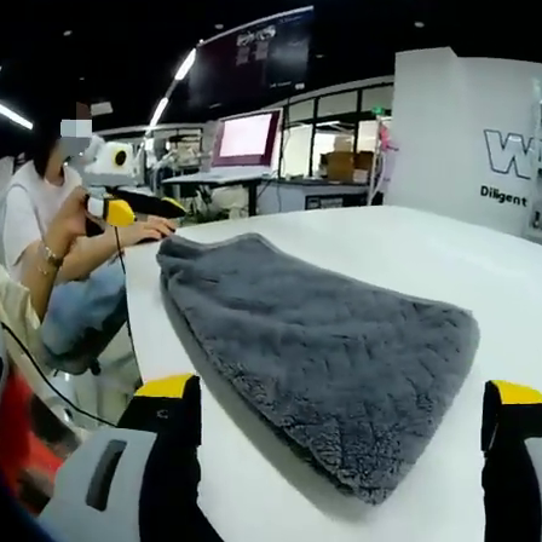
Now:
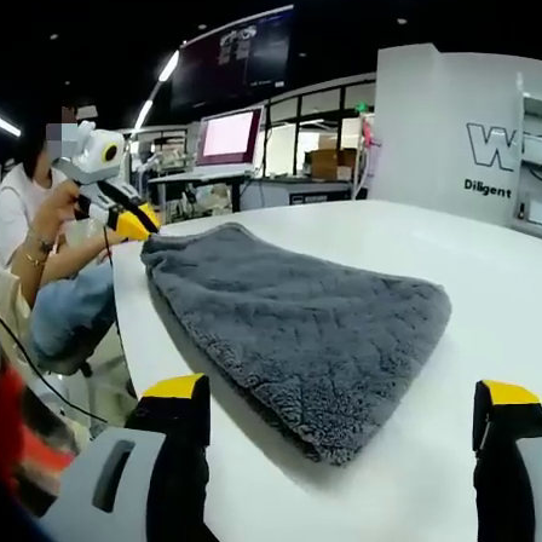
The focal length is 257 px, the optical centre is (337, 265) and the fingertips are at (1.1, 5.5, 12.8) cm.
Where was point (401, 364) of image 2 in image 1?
[437, 402]
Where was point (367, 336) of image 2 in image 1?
[400, 370]
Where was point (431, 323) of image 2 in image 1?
[463, 355]
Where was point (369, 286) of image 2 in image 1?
[398, 309]
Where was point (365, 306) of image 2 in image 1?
[396, 334]
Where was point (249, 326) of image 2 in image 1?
[277, 356]
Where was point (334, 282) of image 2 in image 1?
[361, 304]
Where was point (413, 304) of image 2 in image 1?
[444, 333]
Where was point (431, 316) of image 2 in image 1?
[462, 347]
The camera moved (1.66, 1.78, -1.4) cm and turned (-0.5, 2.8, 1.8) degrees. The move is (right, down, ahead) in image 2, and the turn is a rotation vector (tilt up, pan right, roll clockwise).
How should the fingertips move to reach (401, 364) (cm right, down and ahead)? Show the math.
Same point in image 1: (437, 402)
Lens distortion: too large to triangulate
Depth ≈ 13.0 cm
Right of the camera ≈ 3.5 cm
Down from the camera ≈ 5.4 cm
From the fingertips = (right, down, depth) - fingertips = (3.5, 5.4, 13.0) - (1.1, 5.5, 12.8) = (2.4, -0.1, 0.2) cm
Between the fingers? maybe
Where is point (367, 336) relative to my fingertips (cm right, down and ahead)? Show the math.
Same point in image 1: (400, 370)
Lens distortion: too large to triangulate
Depth ≈ 15.0 cm
Right of the camera ≈ 1.8 cm
Down from the camera ≈ 4.3 cm
From the fingertips = (right, down, depth) - fingertips = (1.8, 4.3, 15.0) - (1.1, 5.5, 12.8) = (0.7, -1.2, 2.2) cm
Between the fingers? no
